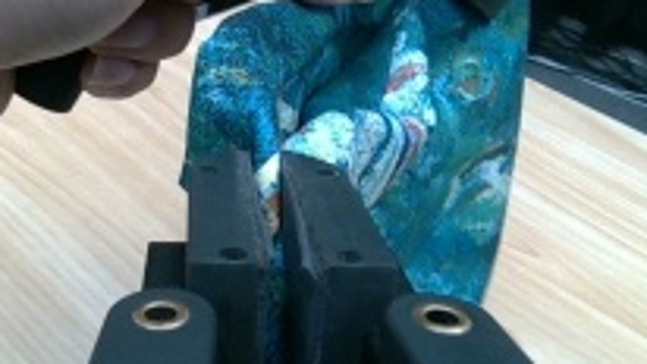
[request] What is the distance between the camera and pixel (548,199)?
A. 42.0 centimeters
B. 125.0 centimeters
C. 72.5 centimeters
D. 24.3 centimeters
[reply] A. 42.0 centimeters
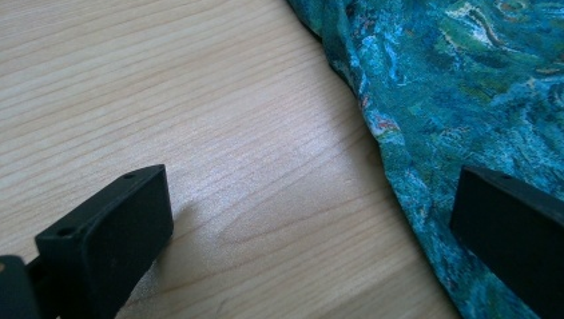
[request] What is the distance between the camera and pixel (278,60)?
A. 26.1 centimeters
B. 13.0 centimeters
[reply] B. 13.0 centimeters
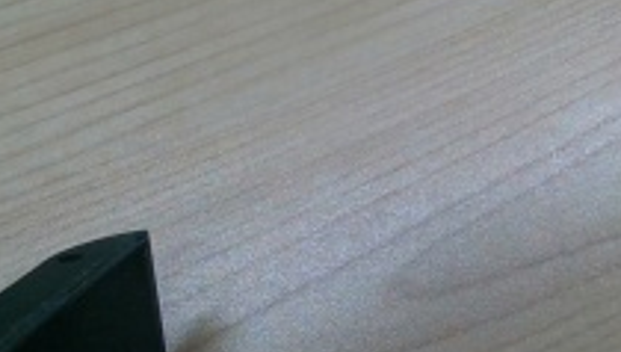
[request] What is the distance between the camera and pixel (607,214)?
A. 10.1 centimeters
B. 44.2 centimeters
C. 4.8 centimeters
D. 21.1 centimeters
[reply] A. 10.1 centimeters
